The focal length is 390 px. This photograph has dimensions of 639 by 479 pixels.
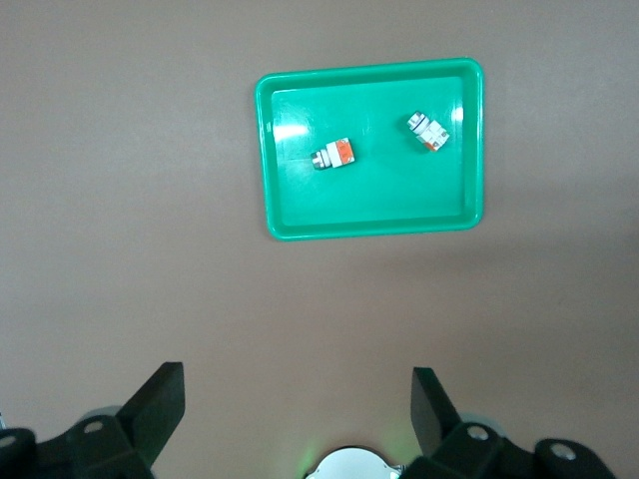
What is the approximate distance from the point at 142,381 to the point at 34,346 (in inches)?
8.02

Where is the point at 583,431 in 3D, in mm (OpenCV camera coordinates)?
(472, 340, 694)

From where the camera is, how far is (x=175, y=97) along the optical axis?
1.963 ft

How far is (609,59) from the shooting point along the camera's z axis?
0.566 metres

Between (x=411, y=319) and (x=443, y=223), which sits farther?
(x=411, y=319)

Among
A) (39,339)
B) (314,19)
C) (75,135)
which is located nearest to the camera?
(314,19)

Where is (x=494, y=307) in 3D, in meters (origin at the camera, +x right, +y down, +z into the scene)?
(0.291, 0.108, 0.651)

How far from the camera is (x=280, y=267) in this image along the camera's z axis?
0.650m

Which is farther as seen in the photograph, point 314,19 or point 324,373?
point 324,373

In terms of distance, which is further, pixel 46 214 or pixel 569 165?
pixel 46 214

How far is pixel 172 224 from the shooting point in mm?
640

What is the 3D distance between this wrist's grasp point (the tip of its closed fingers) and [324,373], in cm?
55.0

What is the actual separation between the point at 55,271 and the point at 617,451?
3.453 ft

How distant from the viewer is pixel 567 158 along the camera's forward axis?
23.51 inches

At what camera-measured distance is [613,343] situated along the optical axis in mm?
658

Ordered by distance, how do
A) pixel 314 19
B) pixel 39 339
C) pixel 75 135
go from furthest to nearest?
pixel 39 339 → pixel 75 135 → pixel 314 19

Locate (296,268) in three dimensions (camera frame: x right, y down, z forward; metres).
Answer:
(-0.045, 0.042, 0.649)

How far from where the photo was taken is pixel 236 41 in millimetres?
579

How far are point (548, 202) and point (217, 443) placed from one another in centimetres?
72.3

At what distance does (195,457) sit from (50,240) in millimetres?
475

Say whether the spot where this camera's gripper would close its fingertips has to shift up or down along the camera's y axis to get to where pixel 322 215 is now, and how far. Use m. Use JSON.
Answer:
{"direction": "up", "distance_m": 0.109}

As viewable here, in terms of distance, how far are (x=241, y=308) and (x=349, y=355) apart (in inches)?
8.14

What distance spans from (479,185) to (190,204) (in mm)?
458

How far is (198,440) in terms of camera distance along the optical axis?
72.5 cm

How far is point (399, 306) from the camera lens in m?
0.657

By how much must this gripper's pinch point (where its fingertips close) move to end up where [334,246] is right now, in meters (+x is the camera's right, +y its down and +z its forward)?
(0.031, -0.057, 0.475)

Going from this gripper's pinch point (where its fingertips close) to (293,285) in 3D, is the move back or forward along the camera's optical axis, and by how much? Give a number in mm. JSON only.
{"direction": "forward", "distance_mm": 491}
